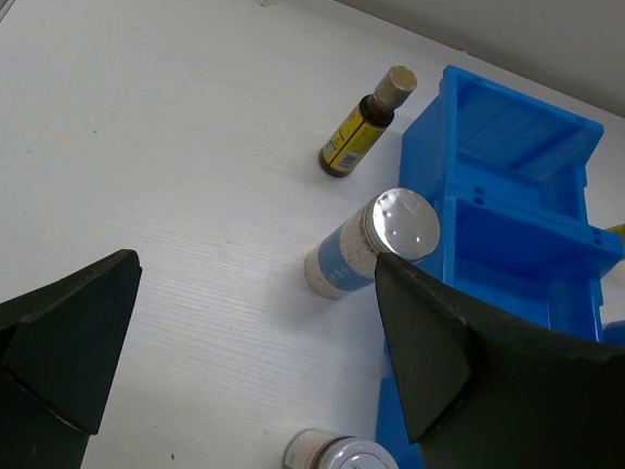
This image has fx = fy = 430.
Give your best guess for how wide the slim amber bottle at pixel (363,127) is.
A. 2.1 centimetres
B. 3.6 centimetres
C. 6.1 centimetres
B.
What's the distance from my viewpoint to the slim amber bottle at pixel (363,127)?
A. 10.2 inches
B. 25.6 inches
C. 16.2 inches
C.
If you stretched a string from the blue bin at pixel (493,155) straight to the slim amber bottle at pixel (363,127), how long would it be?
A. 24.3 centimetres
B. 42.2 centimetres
A.
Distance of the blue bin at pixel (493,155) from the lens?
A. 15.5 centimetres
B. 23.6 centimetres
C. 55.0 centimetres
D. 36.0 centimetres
C.
